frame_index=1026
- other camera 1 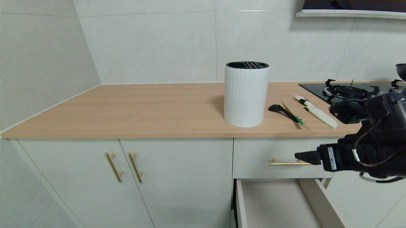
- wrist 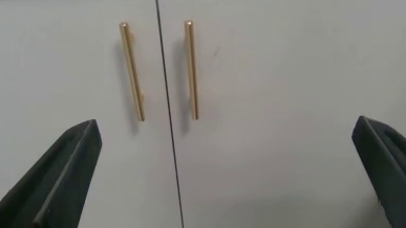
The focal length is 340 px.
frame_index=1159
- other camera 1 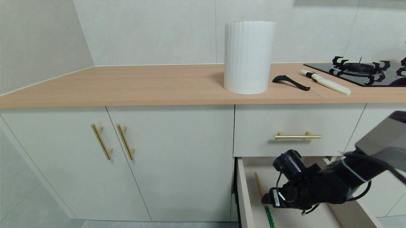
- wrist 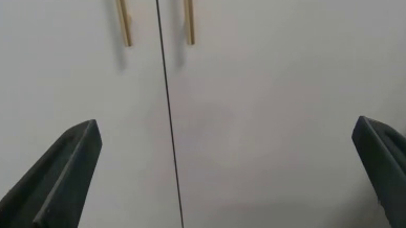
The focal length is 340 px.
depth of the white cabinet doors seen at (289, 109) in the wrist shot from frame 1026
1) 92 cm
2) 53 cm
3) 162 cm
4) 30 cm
2

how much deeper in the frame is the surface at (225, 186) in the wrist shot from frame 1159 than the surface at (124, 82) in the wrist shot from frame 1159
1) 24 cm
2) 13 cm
2

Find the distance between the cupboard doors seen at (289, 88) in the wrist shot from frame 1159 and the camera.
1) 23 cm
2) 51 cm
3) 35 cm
2

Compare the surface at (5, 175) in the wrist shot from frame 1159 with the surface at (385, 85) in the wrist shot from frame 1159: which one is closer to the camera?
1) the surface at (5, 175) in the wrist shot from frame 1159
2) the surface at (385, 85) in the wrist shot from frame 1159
2

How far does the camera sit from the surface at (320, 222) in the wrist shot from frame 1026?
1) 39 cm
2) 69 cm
2

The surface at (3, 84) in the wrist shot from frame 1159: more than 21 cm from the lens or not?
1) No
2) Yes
2

